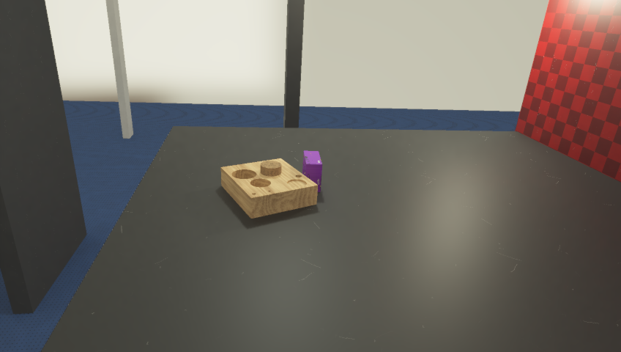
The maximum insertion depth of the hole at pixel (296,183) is 4 mm.
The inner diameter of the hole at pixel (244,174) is 52 mm.
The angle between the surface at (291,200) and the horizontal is 90°.
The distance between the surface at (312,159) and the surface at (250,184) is 150 mm.
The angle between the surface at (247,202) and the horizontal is 90°.
